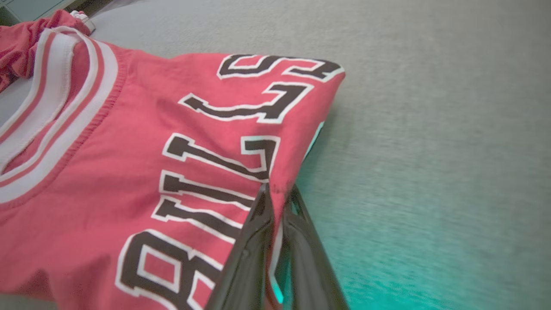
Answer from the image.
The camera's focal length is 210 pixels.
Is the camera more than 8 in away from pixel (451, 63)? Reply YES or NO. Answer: NO
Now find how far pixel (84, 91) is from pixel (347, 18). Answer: A string stretched from pixel (347, 18) to pixel (84, 91) would measure 8.1 in.
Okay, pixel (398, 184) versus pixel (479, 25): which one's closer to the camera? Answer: Of pixel (398, 184) and pixel (479, 25), the camera is closer to pixel (398, 184).
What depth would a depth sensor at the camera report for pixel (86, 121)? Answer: The z-distance from the camera to pixel (86, 121) is 4.9 in.
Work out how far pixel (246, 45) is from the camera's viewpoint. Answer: Along the camera's viewing axis, pixel (246, 45) is 7.2 in out.
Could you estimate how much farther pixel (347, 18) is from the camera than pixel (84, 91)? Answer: The range offset of pixel (347, 18) beyond pixel (84, 91) is 1.7 in.
